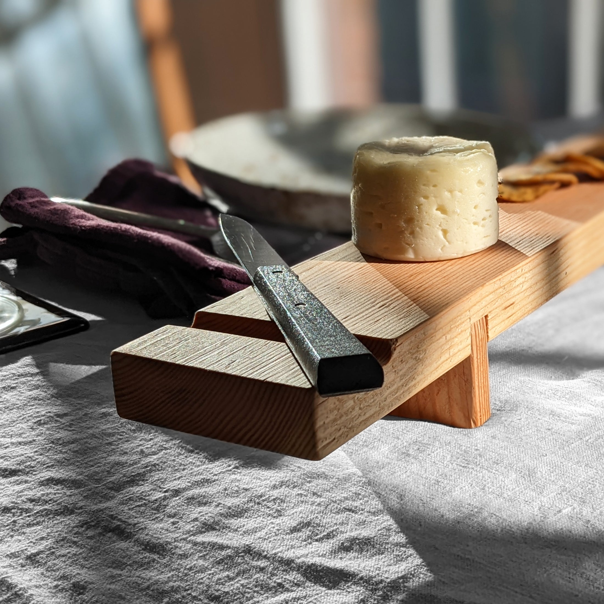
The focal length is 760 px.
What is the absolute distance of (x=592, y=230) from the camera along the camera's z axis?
61cm

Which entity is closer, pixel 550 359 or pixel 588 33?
pixel 550 359

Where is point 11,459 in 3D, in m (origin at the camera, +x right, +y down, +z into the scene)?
(-0.18, 0.10, 0.47)

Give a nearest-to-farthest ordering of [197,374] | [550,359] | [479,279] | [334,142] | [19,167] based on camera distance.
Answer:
[197,374] < [479,279] < [550,359] < [334,142] < [19,167]

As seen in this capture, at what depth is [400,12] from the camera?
9.51 ft

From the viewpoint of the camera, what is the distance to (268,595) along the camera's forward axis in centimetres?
37

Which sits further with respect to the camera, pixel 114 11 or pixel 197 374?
pixel 114 11

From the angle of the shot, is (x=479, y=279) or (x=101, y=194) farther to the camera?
(x=101, y=194)

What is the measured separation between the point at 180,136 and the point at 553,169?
192cm

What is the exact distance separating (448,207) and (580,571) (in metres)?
0.23

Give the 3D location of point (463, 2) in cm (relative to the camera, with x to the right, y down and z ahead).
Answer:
(60, -111, 281)

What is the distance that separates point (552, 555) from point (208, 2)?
259 centimetres

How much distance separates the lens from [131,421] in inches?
19.8

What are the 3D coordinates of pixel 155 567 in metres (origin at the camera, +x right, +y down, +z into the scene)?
(-0.07, 0.13, 0.38)

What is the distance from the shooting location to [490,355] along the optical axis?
2.00 feet

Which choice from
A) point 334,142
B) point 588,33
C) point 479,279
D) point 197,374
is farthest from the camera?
point 588,33

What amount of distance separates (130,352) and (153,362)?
17 millimetres

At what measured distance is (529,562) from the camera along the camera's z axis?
0.38m

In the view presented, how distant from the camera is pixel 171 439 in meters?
0.49

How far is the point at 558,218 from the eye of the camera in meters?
0.61

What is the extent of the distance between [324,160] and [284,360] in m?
0.68

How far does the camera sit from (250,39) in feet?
9.37

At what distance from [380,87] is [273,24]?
0.48m
